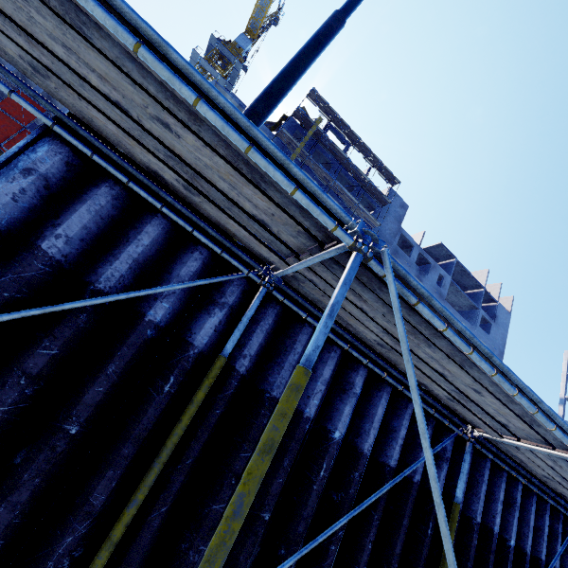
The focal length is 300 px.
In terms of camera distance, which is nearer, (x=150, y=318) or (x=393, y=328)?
(x=150, y=318)

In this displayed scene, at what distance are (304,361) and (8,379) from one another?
7.58 ft

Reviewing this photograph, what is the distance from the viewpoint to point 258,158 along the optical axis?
1.75 metres

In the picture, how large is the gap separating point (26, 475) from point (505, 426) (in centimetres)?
506

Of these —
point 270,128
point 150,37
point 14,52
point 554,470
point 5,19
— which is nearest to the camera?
point 150,37

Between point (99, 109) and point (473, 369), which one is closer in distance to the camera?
point (99, 109)

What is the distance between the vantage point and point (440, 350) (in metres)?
2.99

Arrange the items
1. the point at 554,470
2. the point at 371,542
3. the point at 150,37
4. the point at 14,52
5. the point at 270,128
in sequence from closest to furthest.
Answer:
the point at 150,37 < the point at 14,52 < the point at 371,542 < the point at 554,470 < the point at 270,128

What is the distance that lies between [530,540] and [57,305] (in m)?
7.69

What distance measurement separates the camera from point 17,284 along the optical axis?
2.42m

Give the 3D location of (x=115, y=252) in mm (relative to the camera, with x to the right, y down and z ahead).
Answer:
(-1569, -296, 2843)

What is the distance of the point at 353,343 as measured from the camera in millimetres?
3772

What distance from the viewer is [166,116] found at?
210 cm

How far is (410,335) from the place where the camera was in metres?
3.02

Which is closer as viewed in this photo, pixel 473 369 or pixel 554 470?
pixel 473 369

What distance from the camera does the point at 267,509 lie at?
10.0ft

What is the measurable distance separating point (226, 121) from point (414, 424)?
4.55m

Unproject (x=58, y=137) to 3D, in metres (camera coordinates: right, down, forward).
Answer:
(-2.02, -1.31, 2.75)

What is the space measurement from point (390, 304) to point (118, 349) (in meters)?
2.44

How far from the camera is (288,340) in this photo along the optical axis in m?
3.55

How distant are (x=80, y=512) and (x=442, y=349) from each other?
3384 millimetres

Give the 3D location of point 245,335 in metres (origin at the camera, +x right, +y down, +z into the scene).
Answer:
(-0.41, 0.56, 3.30)

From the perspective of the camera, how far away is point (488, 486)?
16.1 ft
